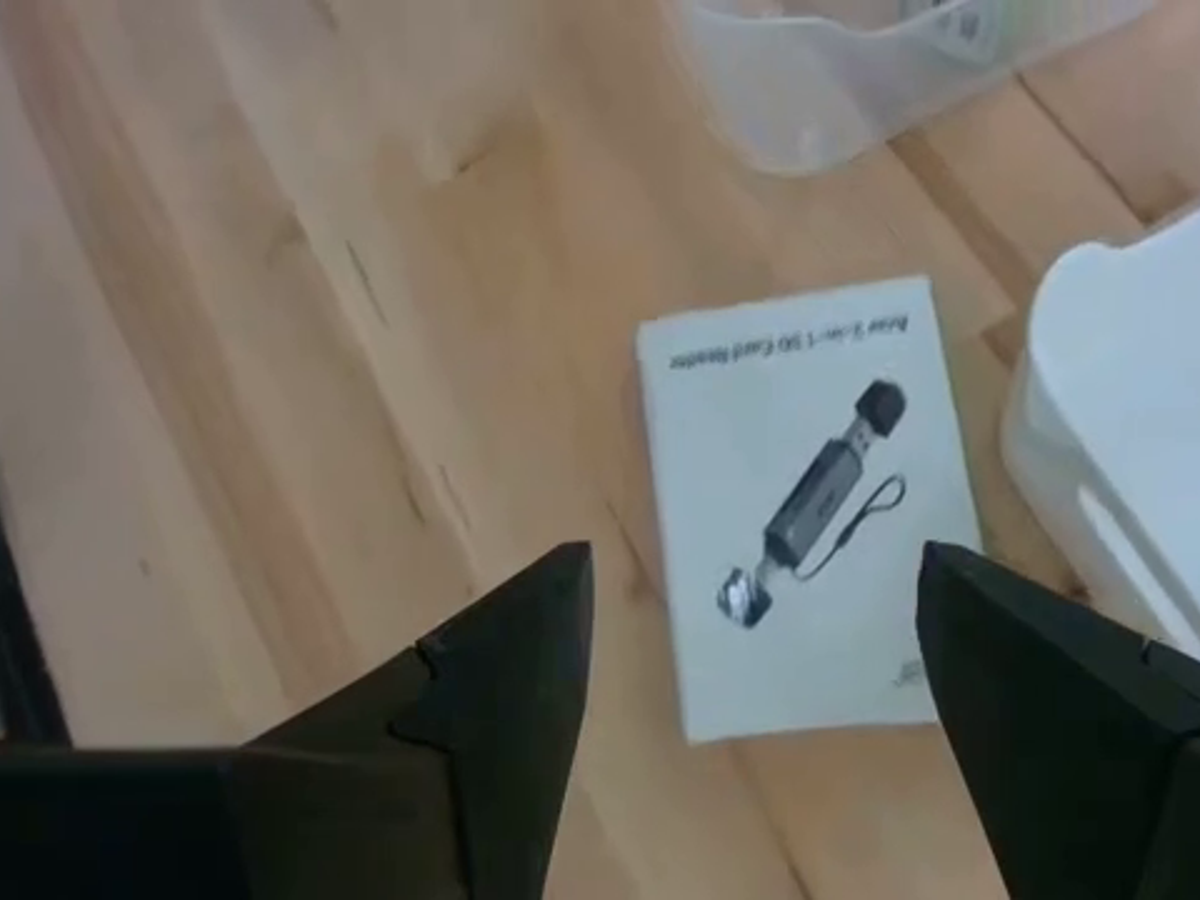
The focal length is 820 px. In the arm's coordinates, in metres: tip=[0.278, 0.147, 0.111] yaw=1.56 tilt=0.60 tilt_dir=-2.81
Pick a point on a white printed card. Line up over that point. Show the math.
White printed card: pixel (803, 508)
Where the gripper would land: (826, 604)
Offset right in the picture ≈ -0.005 m
Offset up in the picture ≈ 0.025 m
Picture right, in the arm's axes = (cos(yaw), sin(yaw)) = (cos(1.56), sin(1.56)) = (0.011, 1.000)
Picture up, in the arm's axes = (-sin(yaw), cos(yaw)) = (-1.000, 0.011)
Move = offset right × picture right + offset up × picture up = -0.005 × (0.011, 1.000) + 0.025 × (-1.000, 0.011) = (-0.025, -0.005) m
New position = tip + move = (0.278, 0.147) + (-0.025, -0.005) = (0.253, 0.142) m
Distance to move = √((-0.025)² + (-0.005)²) = 0.025 m
Lined up already (within 0.02 m)? 0.025 ≥ 0.02, so no
